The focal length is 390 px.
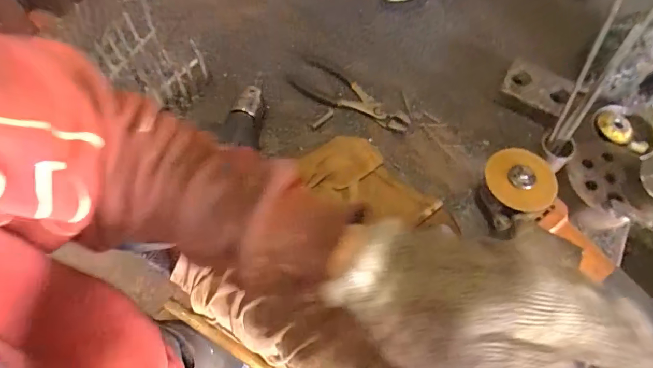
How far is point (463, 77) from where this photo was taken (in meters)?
0.654

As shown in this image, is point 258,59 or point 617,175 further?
point 258,59

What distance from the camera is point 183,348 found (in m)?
0.507

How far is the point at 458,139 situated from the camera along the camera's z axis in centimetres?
56.4

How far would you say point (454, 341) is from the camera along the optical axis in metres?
0.176

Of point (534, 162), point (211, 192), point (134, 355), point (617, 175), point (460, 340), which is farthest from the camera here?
point (617, 175)

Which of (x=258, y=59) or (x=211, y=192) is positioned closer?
(x=211, y=192)

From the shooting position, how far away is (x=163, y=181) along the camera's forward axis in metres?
0.247

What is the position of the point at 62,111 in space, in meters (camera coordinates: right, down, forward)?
(-0.155, -0.043, 0.228)

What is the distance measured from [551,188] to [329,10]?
0.460m

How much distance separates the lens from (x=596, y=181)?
1.593 ft

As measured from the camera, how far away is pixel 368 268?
0.202 m

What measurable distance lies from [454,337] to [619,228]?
453mm

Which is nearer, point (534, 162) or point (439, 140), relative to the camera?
point (534, 162)

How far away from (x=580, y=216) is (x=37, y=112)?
55.3 cm

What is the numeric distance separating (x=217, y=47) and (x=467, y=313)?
1.888ft

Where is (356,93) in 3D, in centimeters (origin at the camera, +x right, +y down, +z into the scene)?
(4.4, -13.6, 58.4)

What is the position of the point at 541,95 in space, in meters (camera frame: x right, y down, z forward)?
(0.308, -0.127, 0.557)

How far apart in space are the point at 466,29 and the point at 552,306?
607 millimetres

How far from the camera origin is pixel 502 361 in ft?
0.568

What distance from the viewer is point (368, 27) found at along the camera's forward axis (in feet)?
2.161

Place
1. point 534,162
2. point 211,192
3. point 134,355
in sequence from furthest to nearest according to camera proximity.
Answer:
point 534,162, point 134,355, point 211,192

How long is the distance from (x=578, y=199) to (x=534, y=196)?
0.301ft
